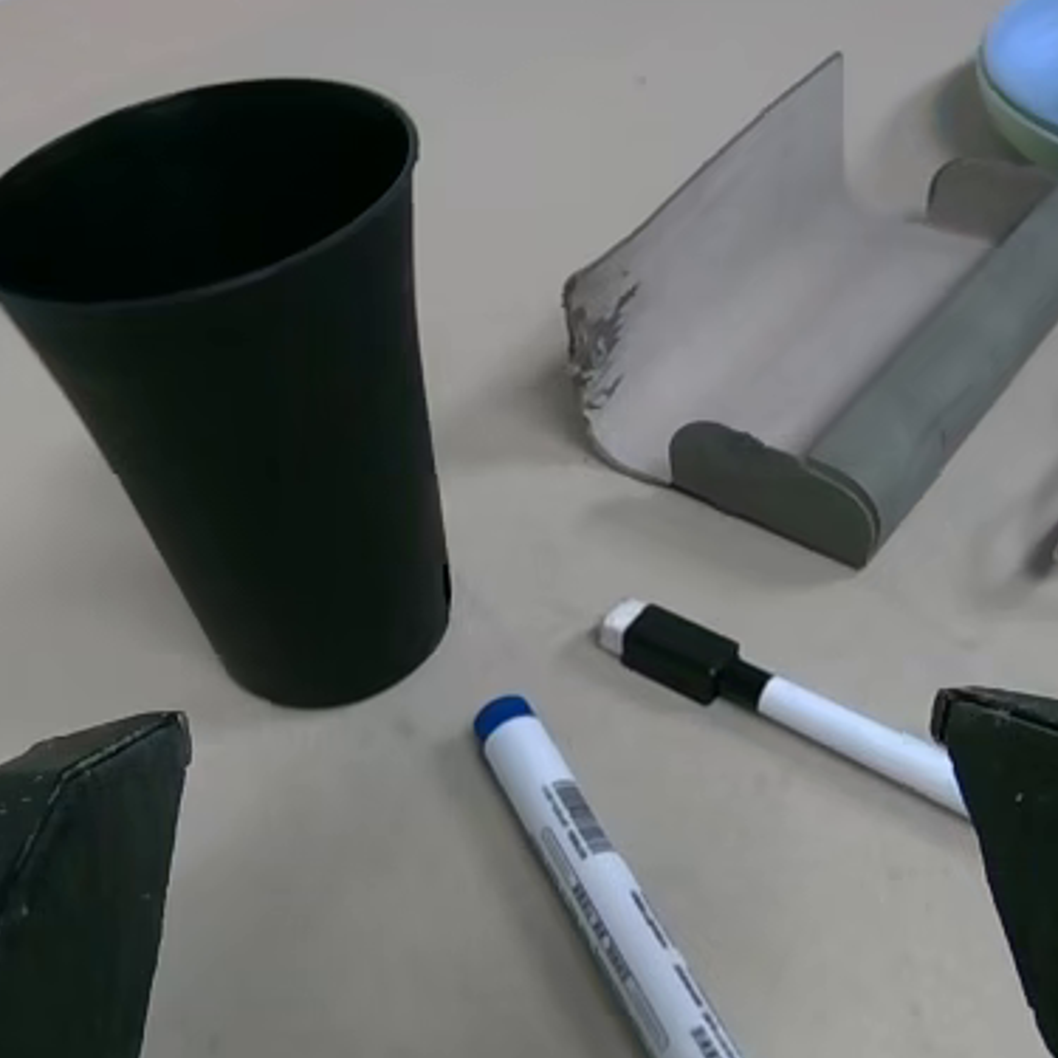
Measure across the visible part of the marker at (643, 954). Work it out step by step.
True size ≈ 1.2 cm
Opposite edges: (605, 976), (669, 939)
Apparent size = √((669 − 605)² + (976 − 939)²) = 74 px
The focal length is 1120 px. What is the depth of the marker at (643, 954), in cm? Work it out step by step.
Depth = focal length × true size ÷ apparent size = 1120 × 1.2 ÷ 74 = 18.2 cm
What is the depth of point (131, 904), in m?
0.086
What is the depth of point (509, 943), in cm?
19.8
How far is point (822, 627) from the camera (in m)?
0.235
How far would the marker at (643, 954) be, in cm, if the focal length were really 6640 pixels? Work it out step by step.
Depth = focal length × true size ÷ apparent size = 6640 × 1.2 ÷ 74 = 107.7 cm
